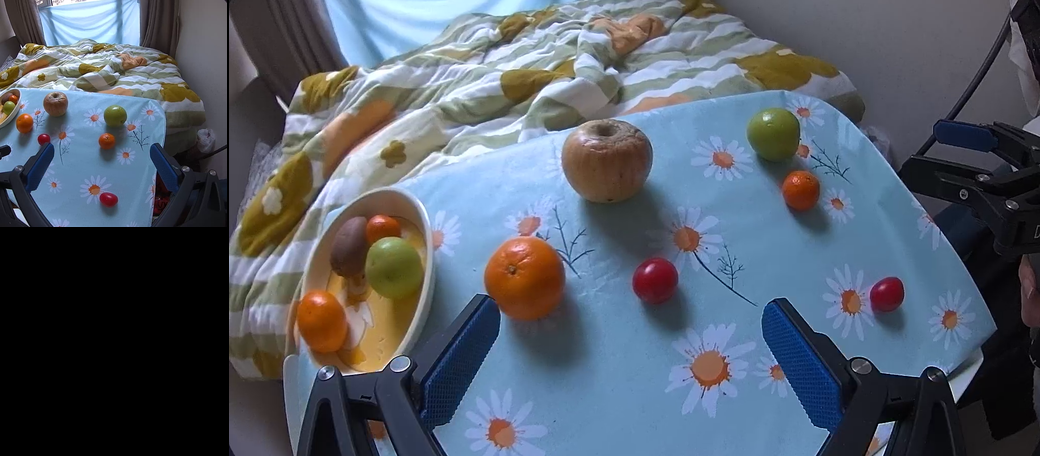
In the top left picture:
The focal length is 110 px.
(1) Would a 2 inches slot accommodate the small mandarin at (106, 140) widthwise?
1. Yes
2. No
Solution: 1
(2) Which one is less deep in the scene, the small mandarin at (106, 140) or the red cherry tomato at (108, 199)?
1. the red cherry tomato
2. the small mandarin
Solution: 1
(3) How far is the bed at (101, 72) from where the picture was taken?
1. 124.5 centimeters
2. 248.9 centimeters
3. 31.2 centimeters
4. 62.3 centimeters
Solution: 4
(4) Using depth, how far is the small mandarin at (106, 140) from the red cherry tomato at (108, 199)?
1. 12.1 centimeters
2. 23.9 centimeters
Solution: 1
